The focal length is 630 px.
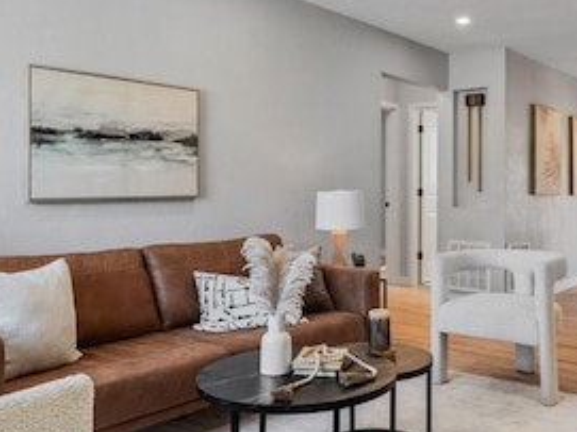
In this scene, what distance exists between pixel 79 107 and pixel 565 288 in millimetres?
5447

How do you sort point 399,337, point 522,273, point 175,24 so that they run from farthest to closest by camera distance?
point 399,337 → point 175,24 → point 522,273

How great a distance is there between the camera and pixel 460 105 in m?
6.18

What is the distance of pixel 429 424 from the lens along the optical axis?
2586 millimetres

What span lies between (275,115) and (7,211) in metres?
1.81

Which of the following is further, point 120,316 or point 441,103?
point 441,103

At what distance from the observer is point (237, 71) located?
4230 mm

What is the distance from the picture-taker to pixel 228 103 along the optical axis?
4.19m

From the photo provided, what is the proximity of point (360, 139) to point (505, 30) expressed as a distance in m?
1.60

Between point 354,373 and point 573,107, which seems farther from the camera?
point 573,107

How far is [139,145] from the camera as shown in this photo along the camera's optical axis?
12.3 feet

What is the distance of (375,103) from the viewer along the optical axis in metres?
5.21

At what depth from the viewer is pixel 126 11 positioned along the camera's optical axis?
145 inches

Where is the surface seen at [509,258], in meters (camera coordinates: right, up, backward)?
(1.25, -0.24, -3.40)

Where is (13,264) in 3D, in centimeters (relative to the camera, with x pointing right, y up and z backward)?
(-118, -21, -310)

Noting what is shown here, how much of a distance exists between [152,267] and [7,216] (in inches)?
27.7

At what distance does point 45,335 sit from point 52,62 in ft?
4.69

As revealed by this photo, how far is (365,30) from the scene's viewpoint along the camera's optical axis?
17.0 feet

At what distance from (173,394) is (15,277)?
0.79 metres

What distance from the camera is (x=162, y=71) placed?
385 centimetres

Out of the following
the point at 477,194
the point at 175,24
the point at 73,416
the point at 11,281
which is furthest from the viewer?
the point at 477,194

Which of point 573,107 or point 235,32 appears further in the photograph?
point 573,107

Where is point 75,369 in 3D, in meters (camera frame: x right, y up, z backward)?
(-0.82, -0.61, -2.76)
